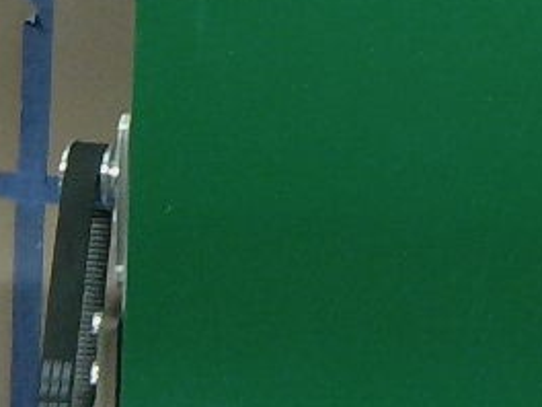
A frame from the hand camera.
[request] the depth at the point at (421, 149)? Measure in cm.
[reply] About 25.8 centimetres.
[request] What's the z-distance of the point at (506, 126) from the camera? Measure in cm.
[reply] I'd say 25.4 centimetres.
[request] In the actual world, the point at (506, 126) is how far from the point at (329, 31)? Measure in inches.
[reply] Straight line: 2.1 inches.
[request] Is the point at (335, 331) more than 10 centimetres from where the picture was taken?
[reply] Yes
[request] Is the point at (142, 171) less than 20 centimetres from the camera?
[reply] No
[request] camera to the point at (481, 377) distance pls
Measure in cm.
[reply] 26.8 centimetres.
